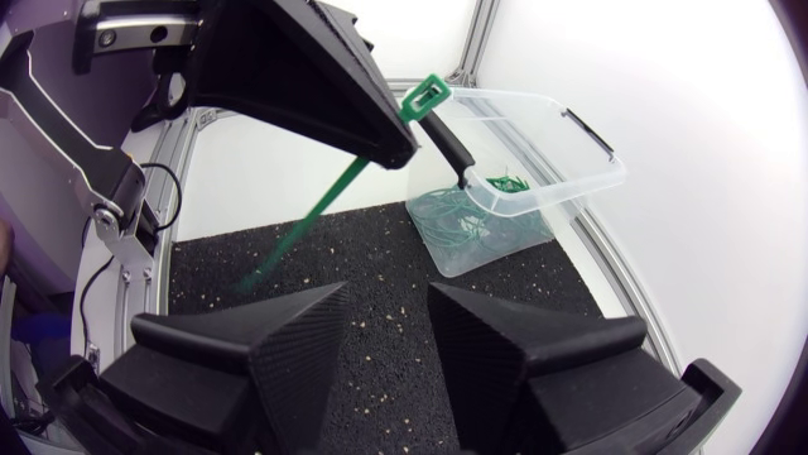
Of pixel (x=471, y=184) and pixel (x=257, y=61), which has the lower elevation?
pixel (x=471, y=184)
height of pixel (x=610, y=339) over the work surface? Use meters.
0.269
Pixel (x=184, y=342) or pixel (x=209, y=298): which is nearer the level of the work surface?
pixel (x=209, y=298)
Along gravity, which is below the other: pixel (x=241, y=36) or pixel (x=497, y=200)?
pixel (x=497, y=200)
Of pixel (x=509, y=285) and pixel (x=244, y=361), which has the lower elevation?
pixel (x=509, y=285)
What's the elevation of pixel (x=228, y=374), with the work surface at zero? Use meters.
0.250
